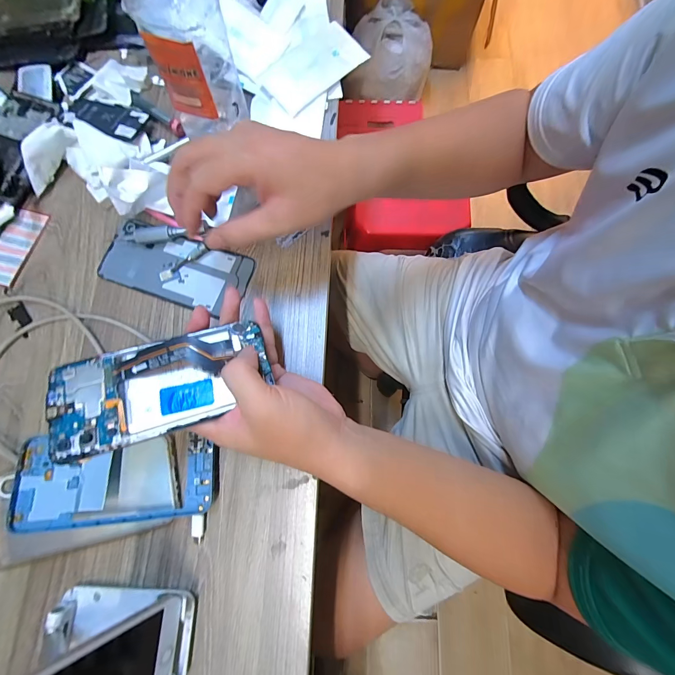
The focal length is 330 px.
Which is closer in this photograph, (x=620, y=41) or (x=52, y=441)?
(x=52, y=441)

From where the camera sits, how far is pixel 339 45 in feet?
1.28

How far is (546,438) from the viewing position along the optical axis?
290 mm

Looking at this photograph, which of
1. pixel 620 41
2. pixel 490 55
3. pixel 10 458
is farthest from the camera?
pixel 490 55

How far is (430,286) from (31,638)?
55.9 cm

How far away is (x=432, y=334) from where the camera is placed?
471mm

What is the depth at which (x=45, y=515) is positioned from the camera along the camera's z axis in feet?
0.87

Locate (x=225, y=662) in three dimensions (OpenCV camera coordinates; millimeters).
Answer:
(-89, 257, 258)

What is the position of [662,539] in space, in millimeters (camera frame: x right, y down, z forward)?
(197, 123, 198)

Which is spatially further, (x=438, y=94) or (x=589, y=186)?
(x=438, y=94)

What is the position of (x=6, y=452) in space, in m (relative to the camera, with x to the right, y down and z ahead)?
(-0.301, 0.105, 0.296)

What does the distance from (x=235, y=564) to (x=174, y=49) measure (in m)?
0.41

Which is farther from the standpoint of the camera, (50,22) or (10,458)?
(50,22)

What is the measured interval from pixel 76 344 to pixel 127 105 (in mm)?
283

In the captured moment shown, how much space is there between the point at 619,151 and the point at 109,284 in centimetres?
45.8

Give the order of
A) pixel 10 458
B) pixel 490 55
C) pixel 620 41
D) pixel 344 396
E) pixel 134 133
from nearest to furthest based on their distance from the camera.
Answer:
1. pixel 620 41
2. pixel 10 458
3. pixel 134 133
4. pixel 344 396
5. pixel 490 55

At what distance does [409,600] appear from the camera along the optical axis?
420 millimetres

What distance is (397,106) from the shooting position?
1037 millimetres

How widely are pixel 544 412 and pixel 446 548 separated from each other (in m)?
0.15

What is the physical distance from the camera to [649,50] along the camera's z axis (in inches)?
8.27

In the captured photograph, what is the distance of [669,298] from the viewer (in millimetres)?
204

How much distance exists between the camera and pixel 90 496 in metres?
0.28

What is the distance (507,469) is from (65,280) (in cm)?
53.1
